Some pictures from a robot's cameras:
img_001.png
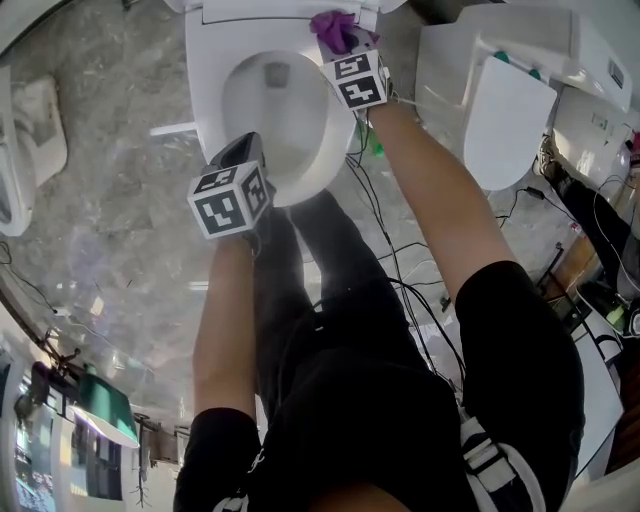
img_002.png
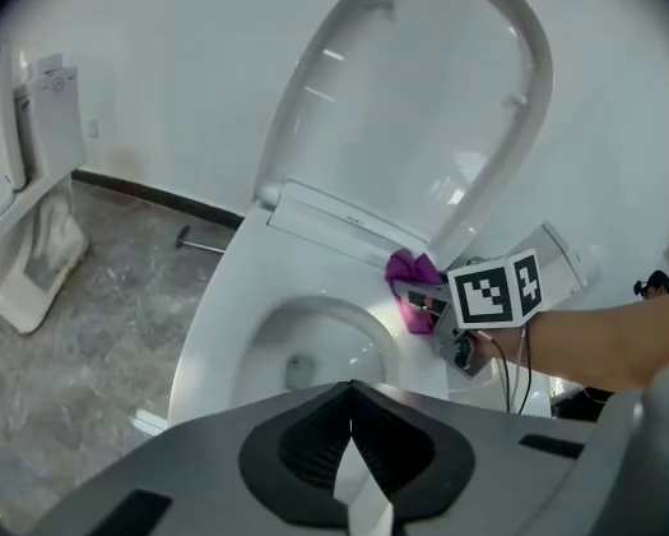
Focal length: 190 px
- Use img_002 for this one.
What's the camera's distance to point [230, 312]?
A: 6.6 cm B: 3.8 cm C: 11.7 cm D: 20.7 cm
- D
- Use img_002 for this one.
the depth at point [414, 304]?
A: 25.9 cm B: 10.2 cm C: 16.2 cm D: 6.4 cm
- A
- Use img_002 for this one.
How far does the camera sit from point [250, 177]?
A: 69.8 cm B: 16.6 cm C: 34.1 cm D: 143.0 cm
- A
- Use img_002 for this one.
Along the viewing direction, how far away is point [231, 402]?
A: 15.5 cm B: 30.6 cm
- A
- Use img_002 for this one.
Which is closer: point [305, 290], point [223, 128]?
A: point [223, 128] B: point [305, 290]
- B
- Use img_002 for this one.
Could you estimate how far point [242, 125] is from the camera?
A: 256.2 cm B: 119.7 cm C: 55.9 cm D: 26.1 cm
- C
